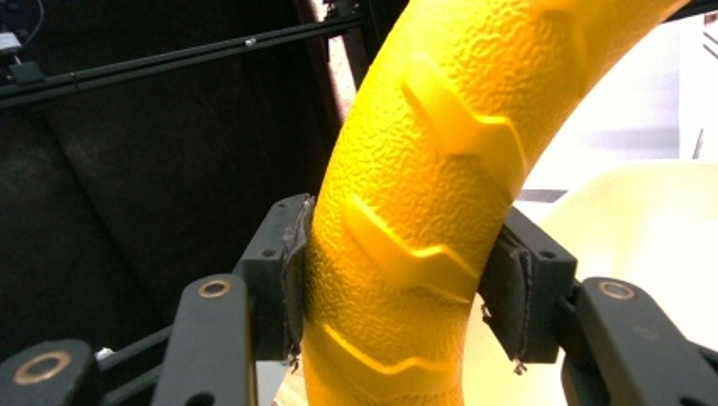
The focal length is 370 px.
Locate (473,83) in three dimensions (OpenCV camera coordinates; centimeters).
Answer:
(1.9, -2.0, 6.1)

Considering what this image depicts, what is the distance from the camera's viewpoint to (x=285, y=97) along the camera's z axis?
124.8 cm

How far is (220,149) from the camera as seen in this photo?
1.117 meters

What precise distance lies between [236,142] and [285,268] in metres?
1.152

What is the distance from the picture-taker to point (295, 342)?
7.6cm

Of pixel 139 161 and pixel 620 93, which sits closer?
pixel 139 161

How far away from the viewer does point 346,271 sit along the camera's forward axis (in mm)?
73

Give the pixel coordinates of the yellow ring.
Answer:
[414,210]

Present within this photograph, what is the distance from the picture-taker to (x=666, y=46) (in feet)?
4.040

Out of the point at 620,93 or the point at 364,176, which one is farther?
the point at 620,93

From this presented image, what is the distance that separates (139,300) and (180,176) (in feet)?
1.188

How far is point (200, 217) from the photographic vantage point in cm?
110.4

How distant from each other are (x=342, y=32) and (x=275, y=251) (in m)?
1.390

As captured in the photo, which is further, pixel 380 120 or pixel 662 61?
pixel 662 61

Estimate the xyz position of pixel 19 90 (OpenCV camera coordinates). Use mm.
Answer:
(-680, -225, 735)

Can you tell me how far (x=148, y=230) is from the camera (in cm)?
101.9

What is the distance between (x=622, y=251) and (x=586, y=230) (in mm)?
36

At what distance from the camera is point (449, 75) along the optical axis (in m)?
0.061
